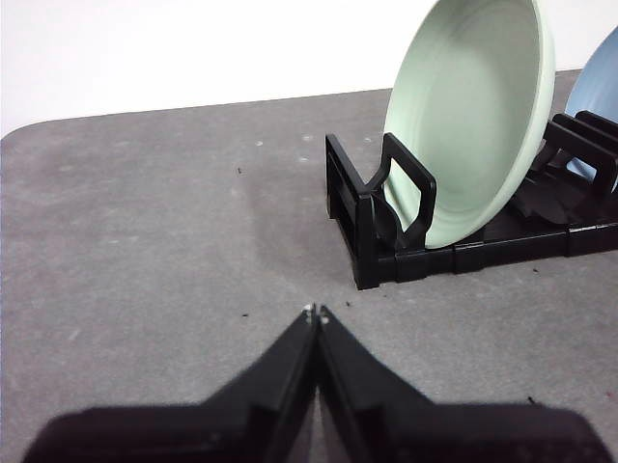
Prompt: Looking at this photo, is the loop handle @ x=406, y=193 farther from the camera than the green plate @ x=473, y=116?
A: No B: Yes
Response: B

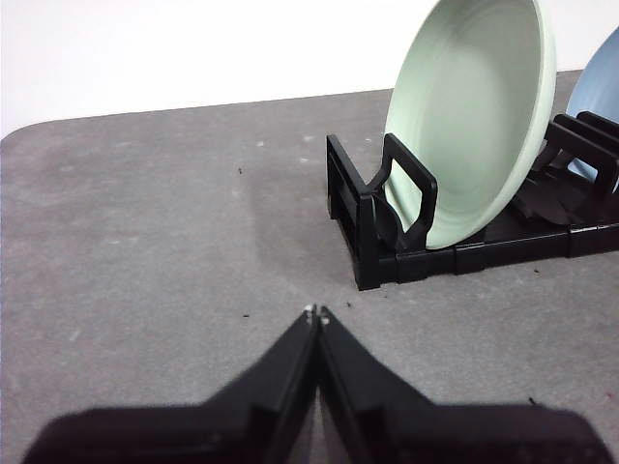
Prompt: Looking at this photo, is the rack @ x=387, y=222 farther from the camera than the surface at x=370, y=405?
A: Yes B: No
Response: A

